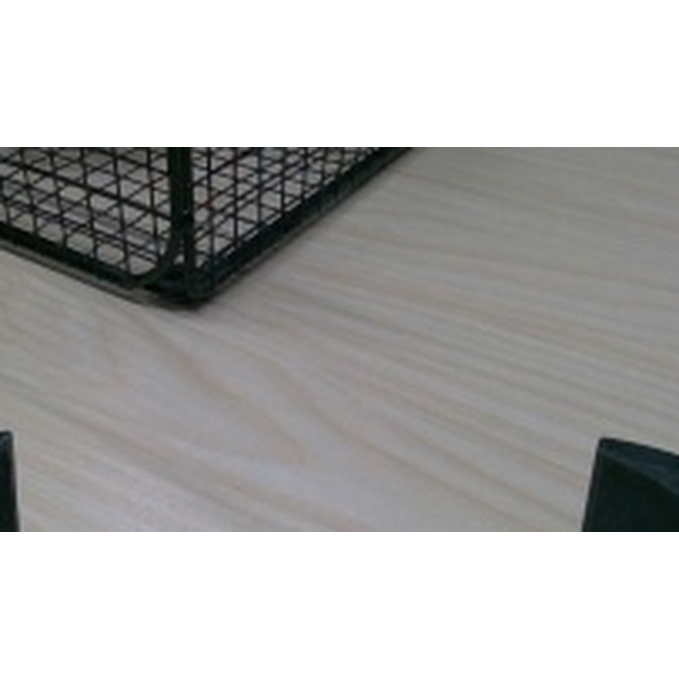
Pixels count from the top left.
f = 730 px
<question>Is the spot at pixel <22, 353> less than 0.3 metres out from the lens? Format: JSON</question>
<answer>{"result": true}</answer>
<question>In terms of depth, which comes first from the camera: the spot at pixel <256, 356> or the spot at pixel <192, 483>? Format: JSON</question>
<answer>{"result": "spot at pixel <192, 483>"}</answer>
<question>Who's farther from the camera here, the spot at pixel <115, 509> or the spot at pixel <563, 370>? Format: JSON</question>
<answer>{"result": "spot at pixel <563, 370>"}</answer>
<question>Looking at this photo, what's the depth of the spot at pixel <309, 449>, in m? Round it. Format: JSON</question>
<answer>{"result_m": 0.18}</answer>
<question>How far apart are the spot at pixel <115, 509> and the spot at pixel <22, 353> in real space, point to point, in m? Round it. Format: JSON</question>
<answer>{"result_m": 0.07}</answer>
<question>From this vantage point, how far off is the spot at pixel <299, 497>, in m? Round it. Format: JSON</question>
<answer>{"result_m": 0.17}</answer>
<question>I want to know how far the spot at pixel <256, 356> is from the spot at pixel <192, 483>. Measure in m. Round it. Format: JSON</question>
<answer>{"result_m": 0.05}</answer>
